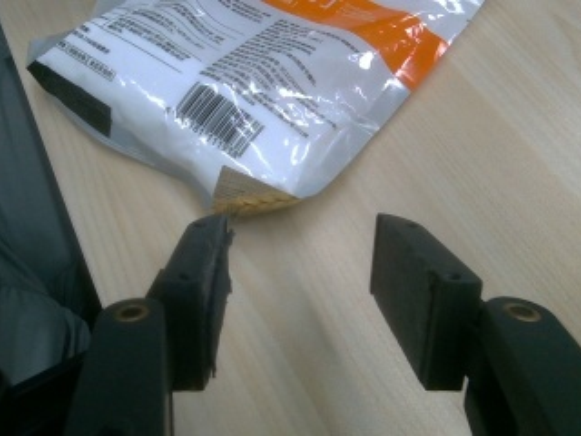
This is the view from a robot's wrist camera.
From this vantage point, how far off is the surface at 267,251? -> 15.5 cm
From this vantage point, how far off is the surface at 44,324? -> 20.0 cm
From this vantage point, how far off is the surface at 220,307? -> 8.6 cm
From this vantage point, how far off is the surface at 313,180? -> 15.5 cm
From this vantage point, how far off is the surface at 278,80? -> 15.9 cm
From this vantage point, how far off is the surface at 423,313? -> 7.6 cm
